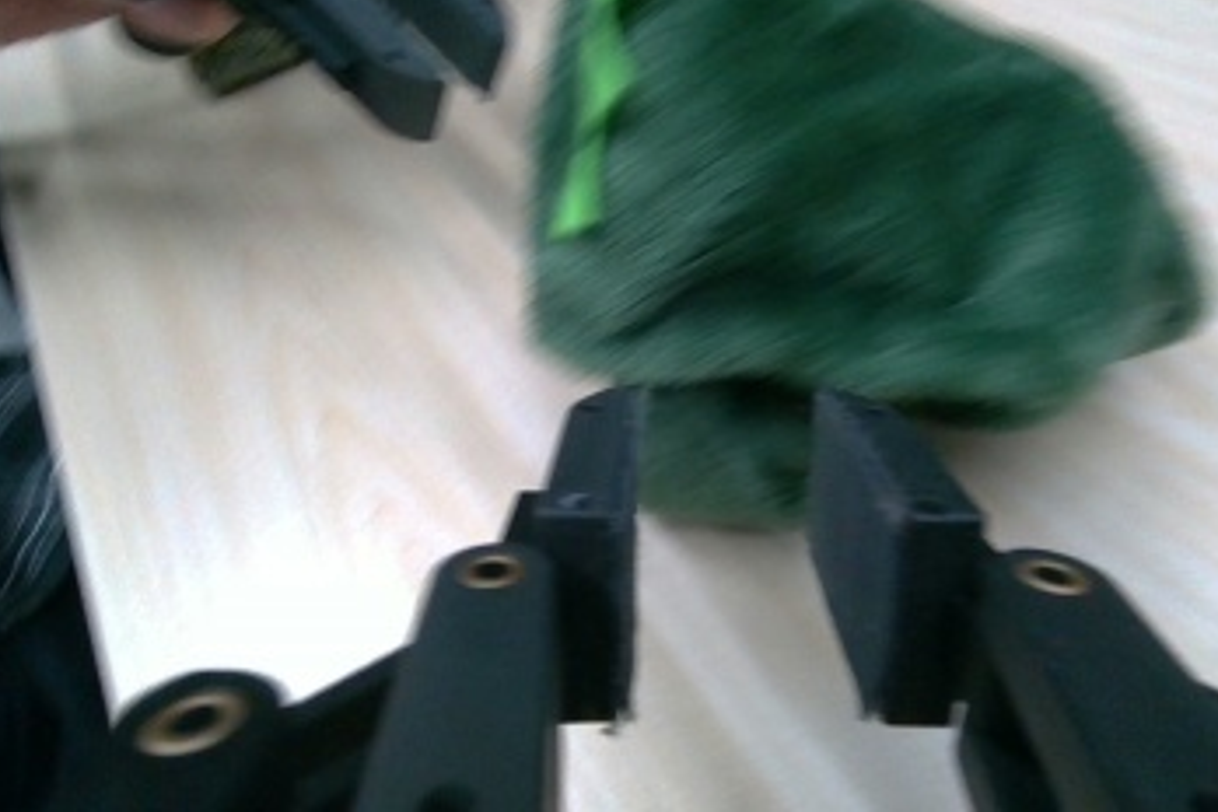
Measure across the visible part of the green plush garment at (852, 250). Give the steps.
Physical span ≈ 13.4 cm
Edges: (537, 250), (1188, 250)
Apparent span = 1188 - 537 = 651 px
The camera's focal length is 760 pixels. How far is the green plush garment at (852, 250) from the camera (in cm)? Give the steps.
Depth = focal length × physical span / apparent span = 760 × 13.4 / 651 = 15.6 cm
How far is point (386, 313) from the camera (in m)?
0.23
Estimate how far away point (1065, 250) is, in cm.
14.5
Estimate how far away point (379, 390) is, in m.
0.21
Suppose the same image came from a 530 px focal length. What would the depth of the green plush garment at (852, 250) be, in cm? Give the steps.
Depth = focal length × physical span / apparent span = 530 × 13.4 / 651 = 10.9 cm
